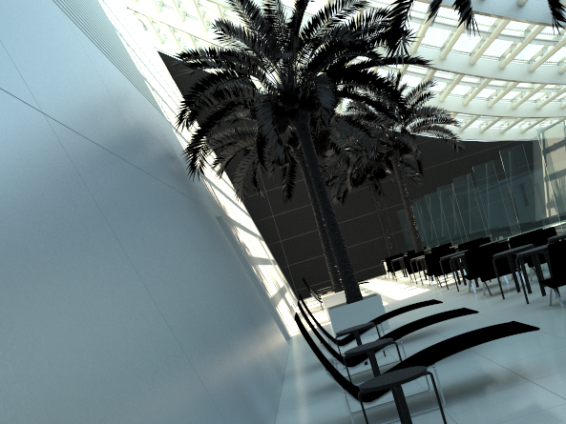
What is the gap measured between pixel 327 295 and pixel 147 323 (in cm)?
1565

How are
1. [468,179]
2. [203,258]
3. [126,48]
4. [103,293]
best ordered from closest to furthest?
1. [103,293]
2. [203,258]
3. [126,48]
4. [468,179]

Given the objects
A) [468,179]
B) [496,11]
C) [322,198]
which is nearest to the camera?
[322,198]

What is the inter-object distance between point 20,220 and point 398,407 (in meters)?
3.68

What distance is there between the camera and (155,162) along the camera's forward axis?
40.2 feet

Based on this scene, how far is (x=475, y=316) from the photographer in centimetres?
1300

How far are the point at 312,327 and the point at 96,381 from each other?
252 inches

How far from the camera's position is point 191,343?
6.88 m

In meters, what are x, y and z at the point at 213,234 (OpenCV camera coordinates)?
(-1.22, 0.41, 14.83)

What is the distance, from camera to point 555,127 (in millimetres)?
15214

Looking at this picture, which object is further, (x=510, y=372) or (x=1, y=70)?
(x=510, y=372)

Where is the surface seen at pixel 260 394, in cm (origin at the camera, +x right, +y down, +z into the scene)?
(-26, 201, 906)

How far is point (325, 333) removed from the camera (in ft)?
40.6

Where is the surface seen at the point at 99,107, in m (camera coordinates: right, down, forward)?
(-2.06, -1.14, 9.85)

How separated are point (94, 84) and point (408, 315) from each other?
834 cm

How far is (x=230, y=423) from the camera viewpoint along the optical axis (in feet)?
21.3

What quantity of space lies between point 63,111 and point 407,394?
13.7 feet

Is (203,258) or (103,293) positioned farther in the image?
(203,258)

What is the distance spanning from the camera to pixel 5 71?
608 centimetres

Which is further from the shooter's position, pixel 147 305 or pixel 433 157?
pixel 433 157

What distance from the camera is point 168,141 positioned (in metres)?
16.9

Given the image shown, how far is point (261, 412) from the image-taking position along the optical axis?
27.6 ft

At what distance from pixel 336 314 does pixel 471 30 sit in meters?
12.9
